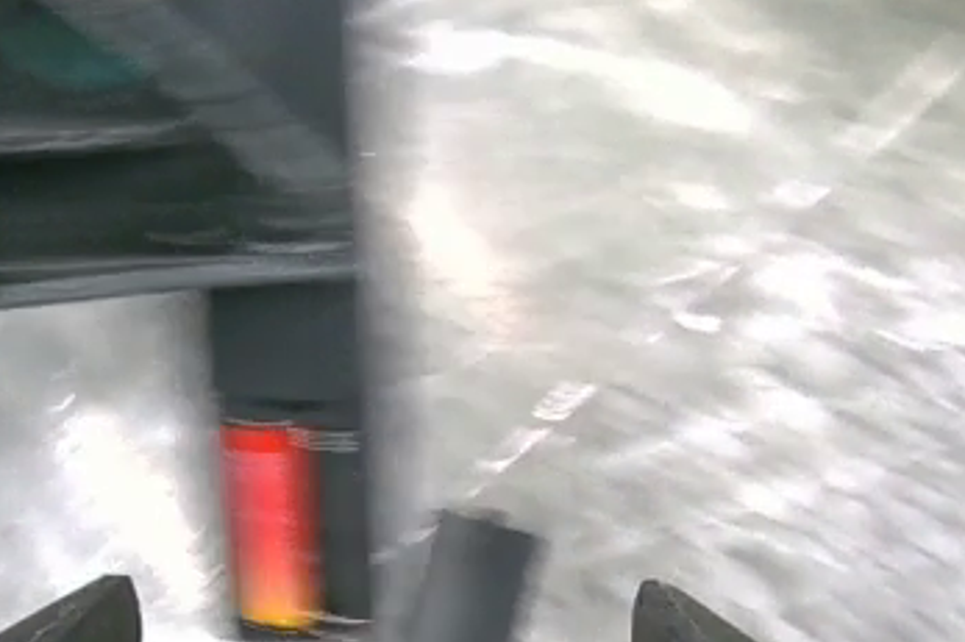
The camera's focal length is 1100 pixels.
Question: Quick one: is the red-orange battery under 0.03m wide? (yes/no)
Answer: Yes

